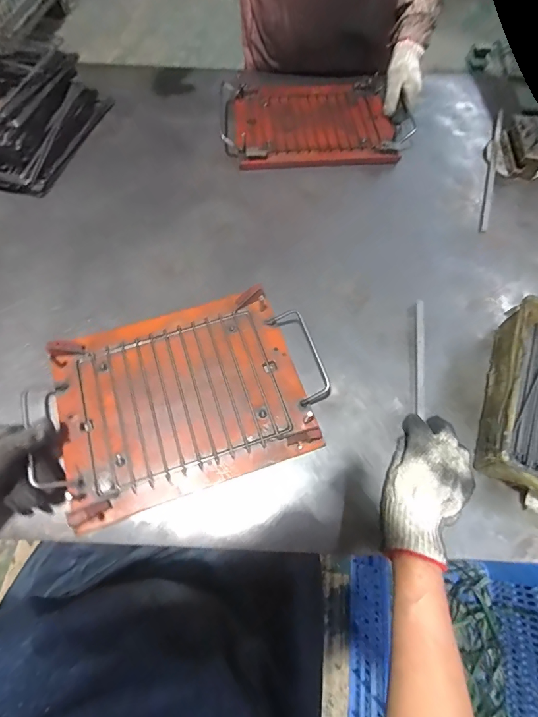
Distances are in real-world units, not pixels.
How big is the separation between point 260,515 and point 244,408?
5.09 inches

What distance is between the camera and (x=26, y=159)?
2.046 feet

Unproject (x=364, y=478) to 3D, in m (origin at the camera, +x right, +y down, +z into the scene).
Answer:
(0.119, 0.149, 0.458)

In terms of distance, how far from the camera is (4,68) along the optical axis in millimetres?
736

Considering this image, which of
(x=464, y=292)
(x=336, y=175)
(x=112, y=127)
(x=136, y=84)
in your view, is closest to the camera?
(x=464, y=292)

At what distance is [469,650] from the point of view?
932 mm

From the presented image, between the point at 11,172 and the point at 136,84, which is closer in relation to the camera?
the point at 11,172

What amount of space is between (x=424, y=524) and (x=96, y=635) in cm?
31.9

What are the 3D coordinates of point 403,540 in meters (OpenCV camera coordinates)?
(0.139, 0.188, 0.384)

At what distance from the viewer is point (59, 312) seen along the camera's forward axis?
54.6 cm

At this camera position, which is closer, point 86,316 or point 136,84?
point 86,316

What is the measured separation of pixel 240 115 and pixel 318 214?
12.06 inches

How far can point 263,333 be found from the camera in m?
0.525

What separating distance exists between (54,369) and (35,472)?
0.142m

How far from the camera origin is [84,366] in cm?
50.2

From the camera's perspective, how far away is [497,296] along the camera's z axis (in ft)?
1.891

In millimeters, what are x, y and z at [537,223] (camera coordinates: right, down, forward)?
(478, -240, 659)

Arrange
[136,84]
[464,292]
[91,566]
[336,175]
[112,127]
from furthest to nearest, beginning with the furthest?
[136,84] → [112,127] → [336,175] → [464,292] → [91,566]

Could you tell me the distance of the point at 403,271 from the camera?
59.0 centimetres

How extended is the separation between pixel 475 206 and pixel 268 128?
16.46 inches

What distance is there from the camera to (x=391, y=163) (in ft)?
2.280

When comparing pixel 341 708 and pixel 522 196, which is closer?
pixel 522 196

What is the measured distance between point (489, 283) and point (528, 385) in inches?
7.94
